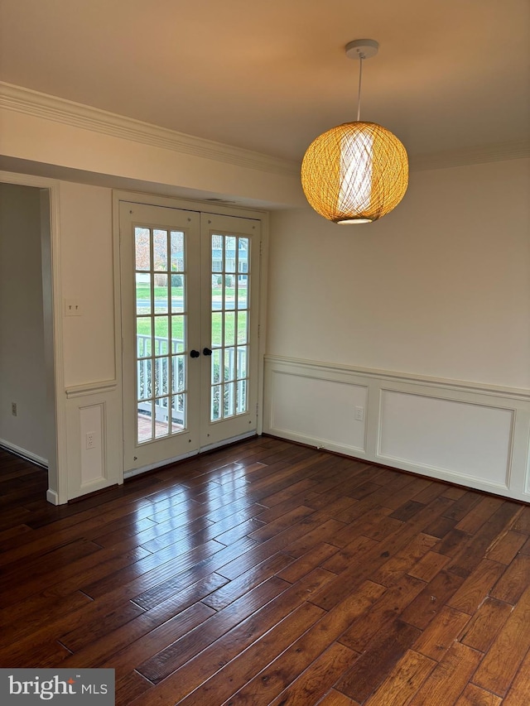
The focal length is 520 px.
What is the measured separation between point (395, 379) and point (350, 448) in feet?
2.62

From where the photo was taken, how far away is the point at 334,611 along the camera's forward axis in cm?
255

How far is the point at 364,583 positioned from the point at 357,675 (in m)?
0.67

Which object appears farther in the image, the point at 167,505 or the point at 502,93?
the point at 167,505

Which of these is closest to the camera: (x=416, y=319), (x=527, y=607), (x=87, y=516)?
(x=527, y=607)

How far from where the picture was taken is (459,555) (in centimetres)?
307

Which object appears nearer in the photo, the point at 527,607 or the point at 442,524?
the point at 527,607

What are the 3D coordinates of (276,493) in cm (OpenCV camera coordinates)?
(8, 105, 389)

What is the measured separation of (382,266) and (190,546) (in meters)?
2.69

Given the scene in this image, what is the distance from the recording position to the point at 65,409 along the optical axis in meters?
3.57

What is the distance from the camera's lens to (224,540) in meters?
3.18

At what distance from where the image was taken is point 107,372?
3.82 m

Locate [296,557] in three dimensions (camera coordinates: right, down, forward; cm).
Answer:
(18, 119, 302)

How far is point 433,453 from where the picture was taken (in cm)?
421

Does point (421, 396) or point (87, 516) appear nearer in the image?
point (87, 516)

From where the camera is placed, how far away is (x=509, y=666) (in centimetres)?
221

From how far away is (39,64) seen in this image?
233 cm

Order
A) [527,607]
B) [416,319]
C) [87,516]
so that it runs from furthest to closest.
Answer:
1. [416,319]
2. [87,516]
3. [527,607]

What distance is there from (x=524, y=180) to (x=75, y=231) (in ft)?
10.2

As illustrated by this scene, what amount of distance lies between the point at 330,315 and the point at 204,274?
3.95 feet

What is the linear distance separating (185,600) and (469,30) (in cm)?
279

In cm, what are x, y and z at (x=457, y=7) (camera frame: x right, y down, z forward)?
(67, -120, 180)

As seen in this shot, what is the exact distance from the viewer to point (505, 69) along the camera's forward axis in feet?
7.64
